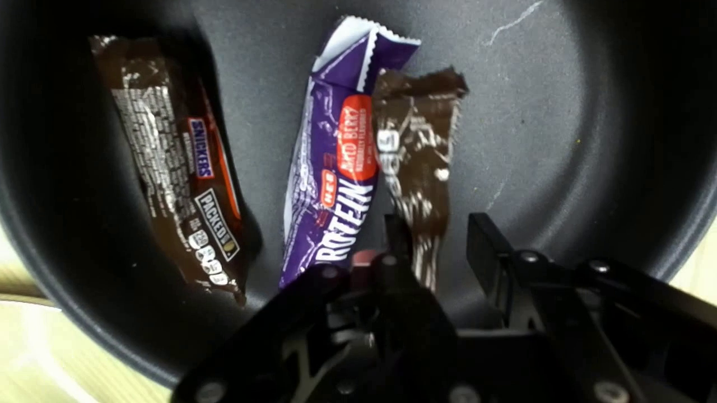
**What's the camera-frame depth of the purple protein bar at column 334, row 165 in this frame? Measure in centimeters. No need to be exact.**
Around 18 cm

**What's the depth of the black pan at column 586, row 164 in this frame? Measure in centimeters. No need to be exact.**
Around 22 cm

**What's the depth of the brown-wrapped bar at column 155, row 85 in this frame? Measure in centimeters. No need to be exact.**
Around 16 cm

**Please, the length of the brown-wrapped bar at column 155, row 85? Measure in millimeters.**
Around 119 mm

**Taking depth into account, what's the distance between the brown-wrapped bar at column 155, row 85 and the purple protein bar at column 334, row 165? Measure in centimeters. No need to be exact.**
Around 8 cm

